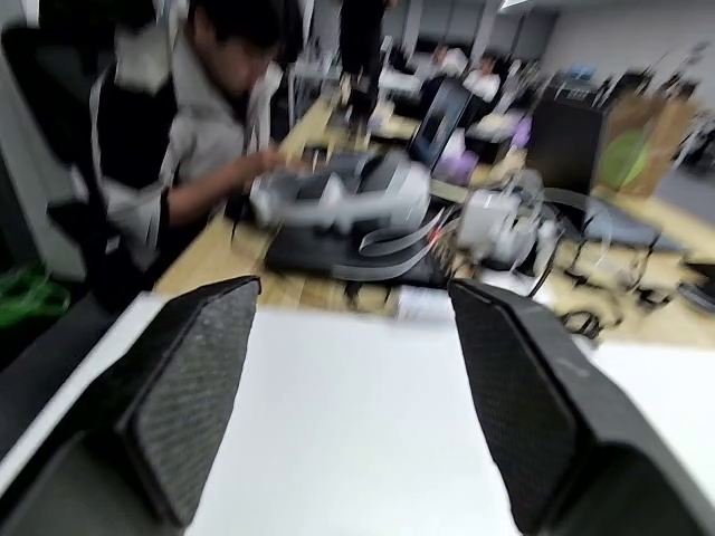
How far is point column 193, row 134 from where the picture was taken? Give it in mm. Answer in JSON. Answer: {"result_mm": 759}
Determine whether point column 522, row 352 or point column 216, row 144 is closer to the camera. Answer in JSON. Answer: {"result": "point column 522, row 352"}
What distance is there between point column 315, row 453 and point column 216, row 144? Give it in mm. Answer in JSON. Answer: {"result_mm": 760}
Need depth of point column 207, row 111 from the camera. Give it in mm. Answer in JSON. Answer: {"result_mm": 756}
